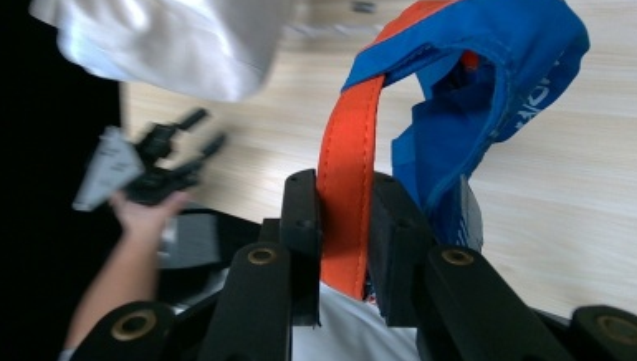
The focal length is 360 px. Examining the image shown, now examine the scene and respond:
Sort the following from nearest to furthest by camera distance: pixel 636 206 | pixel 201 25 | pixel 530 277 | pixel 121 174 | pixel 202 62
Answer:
pixel 201 25 < pixel 202 62 < pixel 636 206 < pixel 530 277 < pixel 121 174

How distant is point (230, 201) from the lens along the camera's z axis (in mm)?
525

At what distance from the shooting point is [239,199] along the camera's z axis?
51.7cm

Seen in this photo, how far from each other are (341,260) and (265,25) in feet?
0.66

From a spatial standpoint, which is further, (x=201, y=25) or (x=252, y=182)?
(x=252, y=182)

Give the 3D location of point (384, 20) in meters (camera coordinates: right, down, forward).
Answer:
(0.068, -0.165, 0.371)

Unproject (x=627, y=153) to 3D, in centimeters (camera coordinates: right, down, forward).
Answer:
(25.3, -2.2, 29.9)

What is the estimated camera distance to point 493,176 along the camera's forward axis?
13.80 inches

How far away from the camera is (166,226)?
0.47 metres

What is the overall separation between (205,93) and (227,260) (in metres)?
0.42

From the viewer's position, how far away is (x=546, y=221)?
1.102 ft

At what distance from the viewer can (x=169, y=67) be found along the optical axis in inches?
9.89

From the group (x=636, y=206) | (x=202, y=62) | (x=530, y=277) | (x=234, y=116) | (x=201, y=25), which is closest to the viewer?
(x=201, y=25)

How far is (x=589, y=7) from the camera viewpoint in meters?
0.29

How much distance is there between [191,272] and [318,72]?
439 mm

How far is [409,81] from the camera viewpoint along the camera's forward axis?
371 mm

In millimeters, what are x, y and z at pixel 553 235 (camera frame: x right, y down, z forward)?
(217, 51, 336)

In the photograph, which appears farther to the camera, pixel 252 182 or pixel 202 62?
pixel 252 182

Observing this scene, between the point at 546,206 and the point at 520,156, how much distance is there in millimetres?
51

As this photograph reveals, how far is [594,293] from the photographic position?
32.8cm

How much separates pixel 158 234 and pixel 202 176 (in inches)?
4.39

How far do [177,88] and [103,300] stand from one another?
0.38m

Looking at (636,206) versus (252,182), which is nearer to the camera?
(636,206)
